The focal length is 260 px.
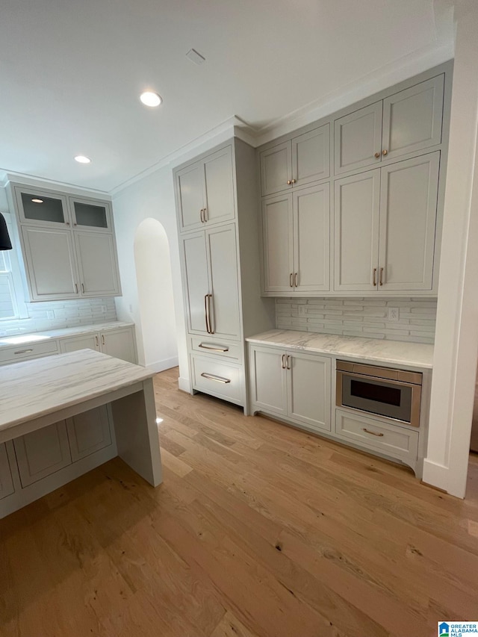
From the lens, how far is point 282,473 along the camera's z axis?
1.98 m

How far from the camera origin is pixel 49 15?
1336 mm

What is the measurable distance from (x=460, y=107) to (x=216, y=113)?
5.78ft

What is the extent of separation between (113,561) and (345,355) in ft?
6.38

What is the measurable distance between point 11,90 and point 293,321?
118 inches

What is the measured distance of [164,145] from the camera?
2766 mm

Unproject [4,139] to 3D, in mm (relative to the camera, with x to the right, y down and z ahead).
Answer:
(-2209, -1685, 2438)

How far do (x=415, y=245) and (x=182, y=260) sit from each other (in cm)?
232

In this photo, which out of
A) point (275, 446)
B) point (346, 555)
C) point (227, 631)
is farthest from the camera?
point (275, 446)

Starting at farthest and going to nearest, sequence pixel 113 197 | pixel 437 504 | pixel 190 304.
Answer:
pixel 113 197
pixel 190 304
pixel 437 504

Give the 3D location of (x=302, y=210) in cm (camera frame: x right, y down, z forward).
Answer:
(60, -101, 243)

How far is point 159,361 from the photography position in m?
4.42

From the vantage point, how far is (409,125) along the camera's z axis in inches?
72.6

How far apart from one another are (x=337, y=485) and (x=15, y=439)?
220 centimetres

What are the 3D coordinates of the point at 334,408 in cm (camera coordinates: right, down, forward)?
(82, 77, 222)

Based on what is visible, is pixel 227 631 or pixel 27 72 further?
pixel 27 72

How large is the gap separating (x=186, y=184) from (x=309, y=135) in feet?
4.46

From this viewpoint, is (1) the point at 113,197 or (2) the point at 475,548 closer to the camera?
(2) the point at 475,548

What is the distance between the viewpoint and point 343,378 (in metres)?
2.12

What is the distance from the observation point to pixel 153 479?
1886 millimetres

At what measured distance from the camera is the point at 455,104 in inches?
56.9

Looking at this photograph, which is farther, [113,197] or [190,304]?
[113,197]

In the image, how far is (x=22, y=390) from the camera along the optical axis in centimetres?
156
